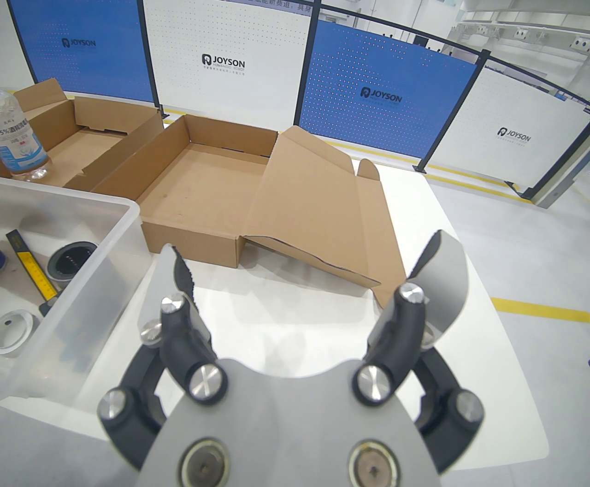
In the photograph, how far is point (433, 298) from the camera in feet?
0.272

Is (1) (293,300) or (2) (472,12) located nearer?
(1) (293,300)

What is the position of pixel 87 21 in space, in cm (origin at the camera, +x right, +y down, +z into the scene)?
(-194.8, -201.3, 177.9)

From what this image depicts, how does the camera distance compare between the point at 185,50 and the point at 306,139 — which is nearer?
the point at 306,139

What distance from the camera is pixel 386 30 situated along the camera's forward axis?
5.862ft

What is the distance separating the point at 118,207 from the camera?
0.792ft

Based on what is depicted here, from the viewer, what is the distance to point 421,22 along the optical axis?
7.018 ft

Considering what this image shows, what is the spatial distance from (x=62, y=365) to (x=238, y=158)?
0.442 m

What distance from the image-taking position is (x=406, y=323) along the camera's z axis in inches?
2.85

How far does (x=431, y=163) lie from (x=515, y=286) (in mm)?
1519

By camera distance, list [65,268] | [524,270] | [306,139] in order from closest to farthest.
[65,268], [306,139], [524,270]

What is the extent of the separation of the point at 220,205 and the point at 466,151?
2.855 meters

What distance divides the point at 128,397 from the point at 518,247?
102.27 inches

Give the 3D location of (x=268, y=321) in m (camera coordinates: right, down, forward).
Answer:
(-0.032, 0.107, 0.274)

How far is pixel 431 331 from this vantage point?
0.082 metres

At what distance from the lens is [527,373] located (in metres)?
1.055

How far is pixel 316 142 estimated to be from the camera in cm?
51.0
